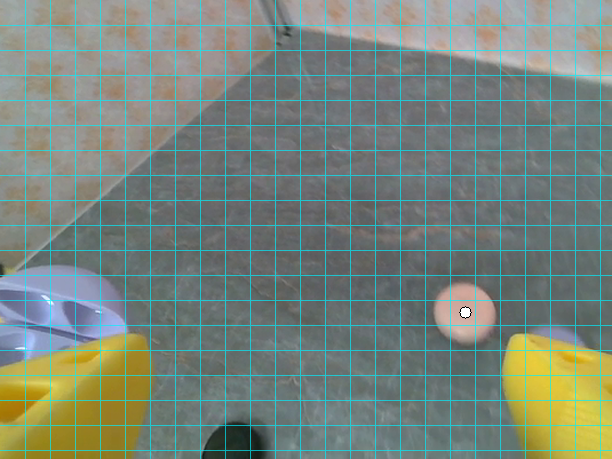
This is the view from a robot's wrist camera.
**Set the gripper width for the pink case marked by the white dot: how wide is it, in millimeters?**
50 mm

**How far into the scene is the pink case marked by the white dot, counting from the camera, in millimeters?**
362 mm

